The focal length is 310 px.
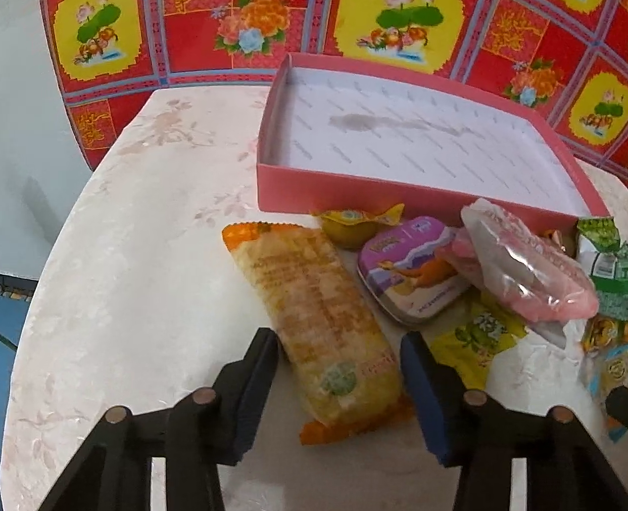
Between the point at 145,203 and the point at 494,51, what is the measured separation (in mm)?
331

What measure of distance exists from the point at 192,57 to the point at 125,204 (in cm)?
17.3

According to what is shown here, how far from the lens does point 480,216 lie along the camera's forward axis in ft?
0.340

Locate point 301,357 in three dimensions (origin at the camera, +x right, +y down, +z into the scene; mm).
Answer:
(-5, 37, 109)

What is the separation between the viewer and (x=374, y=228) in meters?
0.147

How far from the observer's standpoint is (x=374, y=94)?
26.6cm

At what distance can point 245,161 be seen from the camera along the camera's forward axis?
195mm

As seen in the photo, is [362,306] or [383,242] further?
[383,242]

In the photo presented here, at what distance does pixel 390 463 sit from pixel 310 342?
0.201 ft

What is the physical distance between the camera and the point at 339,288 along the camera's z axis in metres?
0.124

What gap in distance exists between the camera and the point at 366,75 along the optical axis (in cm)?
25.5

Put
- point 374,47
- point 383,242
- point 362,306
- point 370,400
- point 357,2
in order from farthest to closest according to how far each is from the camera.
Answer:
1. point 374,47
2. point 357,2
3. point 383,242
4. point 362,306
5. point 370,400

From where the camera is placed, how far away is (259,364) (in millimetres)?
96

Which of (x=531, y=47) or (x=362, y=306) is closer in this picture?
(x=362, y=306)

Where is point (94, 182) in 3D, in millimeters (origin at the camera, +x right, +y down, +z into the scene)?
(-152, -49, 169)

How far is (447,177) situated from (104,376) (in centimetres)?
24.2

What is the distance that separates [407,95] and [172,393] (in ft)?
1.011

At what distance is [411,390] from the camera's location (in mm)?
96

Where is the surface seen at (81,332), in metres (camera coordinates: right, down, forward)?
(-0.113, 0.036, 0.115)

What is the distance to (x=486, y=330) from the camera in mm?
120

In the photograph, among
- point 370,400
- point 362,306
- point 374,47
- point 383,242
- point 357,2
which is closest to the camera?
point 370,400

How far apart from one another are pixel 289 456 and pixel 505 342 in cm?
10.8

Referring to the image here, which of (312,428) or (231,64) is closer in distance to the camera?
(312,428)
